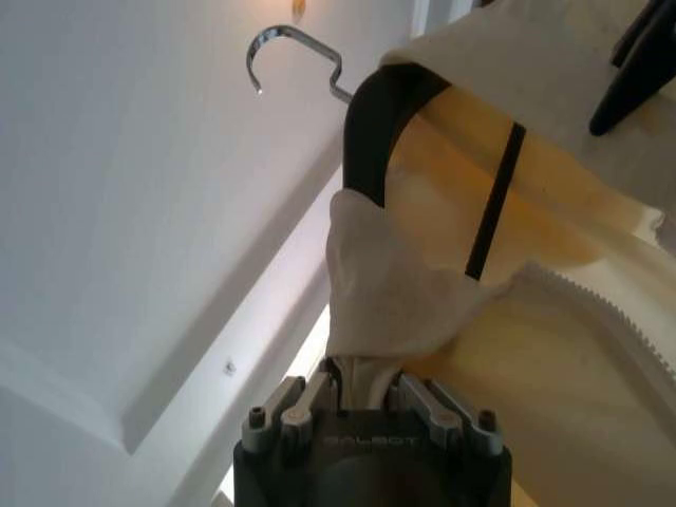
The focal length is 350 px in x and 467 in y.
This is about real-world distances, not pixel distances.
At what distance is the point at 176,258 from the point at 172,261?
1.08 inches

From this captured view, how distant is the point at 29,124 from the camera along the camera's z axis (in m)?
1.187

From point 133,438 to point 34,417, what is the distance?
707 mm

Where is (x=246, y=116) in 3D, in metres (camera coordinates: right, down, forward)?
(-0.587, -0.656, 2.118)

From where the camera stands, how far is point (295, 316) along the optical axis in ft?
11.817

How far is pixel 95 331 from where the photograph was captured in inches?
66.97

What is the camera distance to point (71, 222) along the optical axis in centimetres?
141.9

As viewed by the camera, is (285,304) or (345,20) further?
(285,304)

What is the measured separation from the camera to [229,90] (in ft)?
6.315

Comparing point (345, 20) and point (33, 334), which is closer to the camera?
point (33, 334)

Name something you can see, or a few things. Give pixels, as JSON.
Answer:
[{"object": "cream cloth", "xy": [391, 286]}]

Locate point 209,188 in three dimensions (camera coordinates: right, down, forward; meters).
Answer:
(-0.790, -0.312, 2.052)

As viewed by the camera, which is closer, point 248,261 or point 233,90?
point 233,90

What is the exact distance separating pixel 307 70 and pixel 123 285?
162.3 centimetres

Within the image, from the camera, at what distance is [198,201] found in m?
2.011

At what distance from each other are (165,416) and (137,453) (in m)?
0.209

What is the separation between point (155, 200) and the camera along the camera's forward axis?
5.742 ft

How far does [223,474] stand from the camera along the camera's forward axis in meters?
2.948
